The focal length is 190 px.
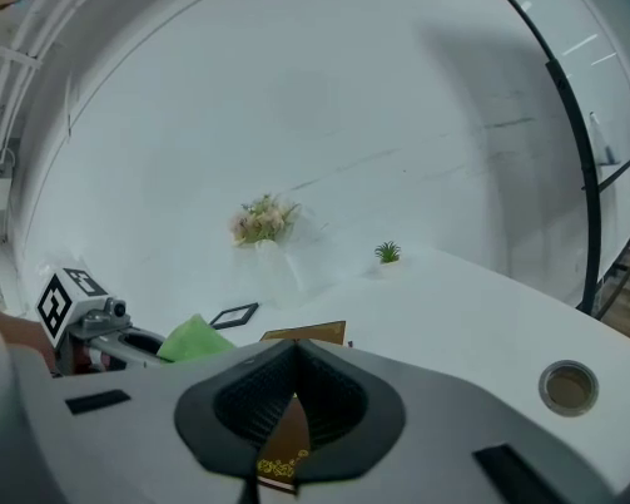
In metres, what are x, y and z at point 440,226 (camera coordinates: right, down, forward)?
(0.386, -0.076, 0.527)

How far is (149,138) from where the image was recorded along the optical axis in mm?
506

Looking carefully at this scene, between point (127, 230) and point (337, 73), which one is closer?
point (337, 73)

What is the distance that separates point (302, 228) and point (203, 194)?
34.8 cm

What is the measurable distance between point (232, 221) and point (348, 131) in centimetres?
41.2

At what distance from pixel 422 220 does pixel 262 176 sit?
1.631 ft

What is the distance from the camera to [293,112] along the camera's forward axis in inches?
18.88

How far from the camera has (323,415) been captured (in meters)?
0.077

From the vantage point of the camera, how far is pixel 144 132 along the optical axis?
19.71 inches

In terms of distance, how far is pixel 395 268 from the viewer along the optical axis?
46.2cm

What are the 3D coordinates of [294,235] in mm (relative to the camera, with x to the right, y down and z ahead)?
(-59, -50, 554)

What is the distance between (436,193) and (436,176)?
2.09 inches

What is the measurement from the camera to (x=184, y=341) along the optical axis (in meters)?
0.155

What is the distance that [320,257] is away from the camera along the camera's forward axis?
1.849 feet

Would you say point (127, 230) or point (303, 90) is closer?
point (303, 90)

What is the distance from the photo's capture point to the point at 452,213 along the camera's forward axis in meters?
0.517
